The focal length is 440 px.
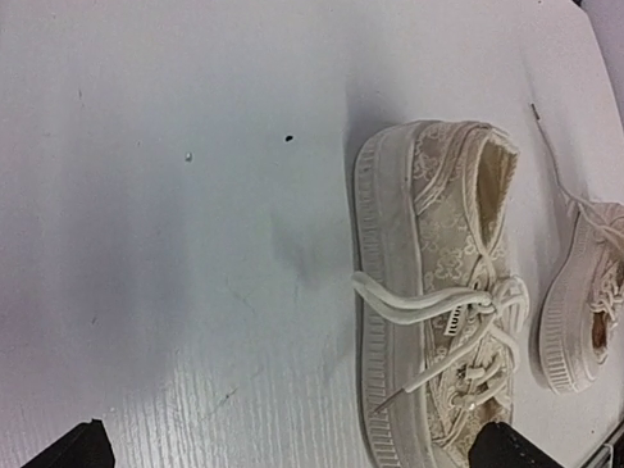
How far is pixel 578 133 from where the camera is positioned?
1.598 ft

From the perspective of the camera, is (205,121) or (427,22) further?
(427,22)

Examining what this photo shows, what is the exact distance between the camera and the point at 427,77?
1.044 ft

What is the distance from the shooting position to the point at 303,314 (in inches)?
9.00

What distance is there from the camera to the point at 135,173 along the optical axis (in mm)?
190

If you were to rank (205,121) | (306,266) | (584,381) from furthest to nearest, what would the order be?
(584,381), (306,266), (205,121)

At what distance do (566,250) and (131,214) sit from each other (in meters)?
0.42

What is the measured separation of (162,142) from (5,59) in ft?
0.30

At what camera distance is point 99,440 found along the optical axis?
0.289 ft

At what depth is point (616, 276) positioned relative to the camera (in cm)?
36.2

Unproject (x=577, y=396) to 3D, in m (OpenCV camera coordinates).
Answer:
(0.297, 0.181, 0.404)

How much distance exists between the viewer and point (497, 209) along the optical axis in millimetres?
231

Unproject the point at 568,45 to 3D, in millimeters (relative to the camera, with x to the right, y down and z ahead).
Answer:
(388, -280, 538)

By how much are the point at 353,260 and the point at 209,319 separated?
0.301ft

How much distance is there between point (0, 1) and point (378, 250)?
243mm

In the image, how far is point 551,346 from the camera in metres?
0.33

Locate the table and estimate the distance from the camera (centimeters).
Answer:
[287,136], 23.9 centimeters

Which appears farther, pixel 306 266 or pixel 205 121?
pixel 306 266
